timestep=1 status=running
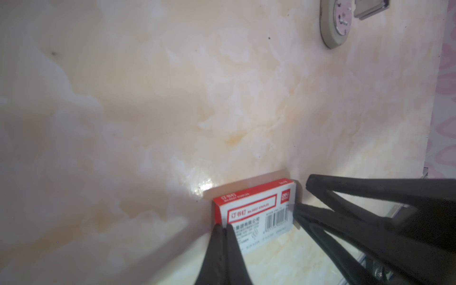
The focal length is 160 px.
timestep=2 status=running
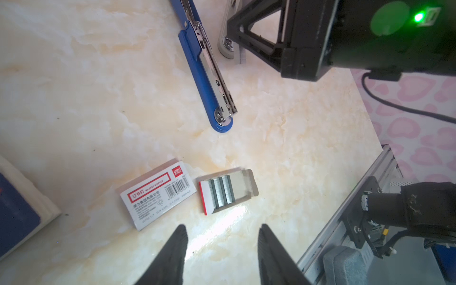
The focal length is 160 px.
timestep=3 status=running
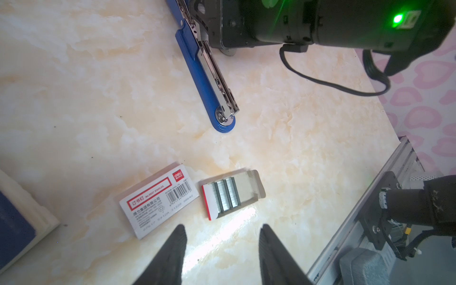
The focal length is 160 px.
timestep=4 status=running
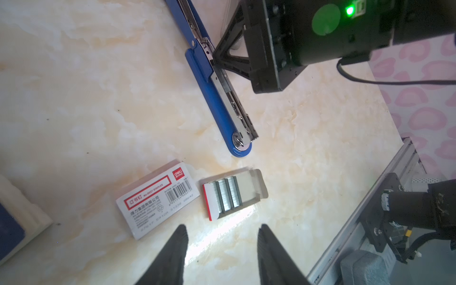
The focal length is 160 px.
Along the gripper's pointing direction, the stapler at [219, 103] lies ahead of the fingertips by 14.8 centimetres.
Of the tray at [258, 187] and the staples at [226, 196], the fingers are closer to the staples.
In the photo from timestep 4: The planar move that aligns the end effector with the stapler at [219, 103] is 0.0 centimetres left and 3.6 centimetres up.
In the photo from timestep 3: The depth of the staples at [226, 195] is 20.6 centimetres.
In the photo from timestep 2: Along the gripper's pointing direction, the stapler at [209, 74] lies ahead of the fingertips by 17.7 centimetres.
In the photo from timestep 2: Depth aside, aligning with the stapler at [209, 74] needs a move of 1.4 centimetres left and 6.7 centimetres up.
